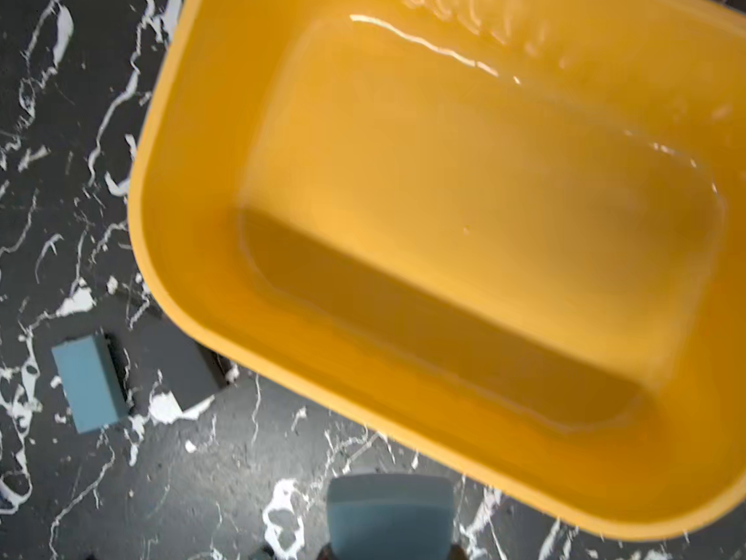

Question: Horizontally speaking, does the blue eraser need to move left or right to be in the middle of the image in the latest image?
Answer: right

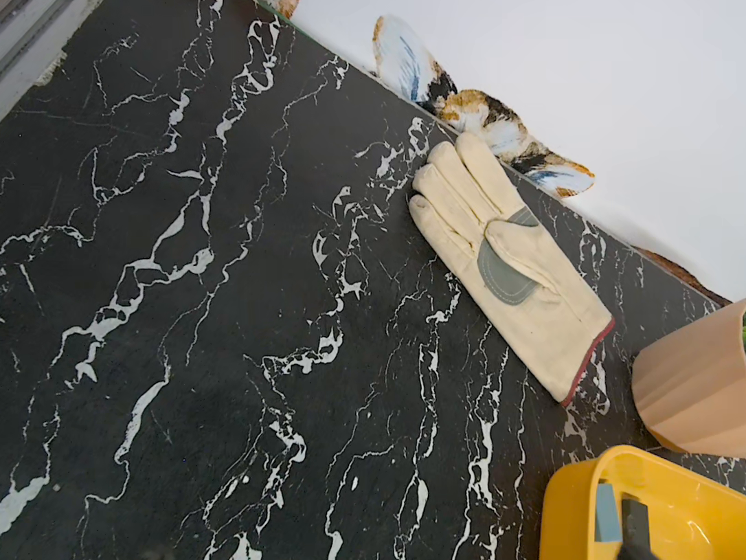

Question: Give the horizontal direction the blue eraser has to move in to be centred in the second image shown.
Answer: left

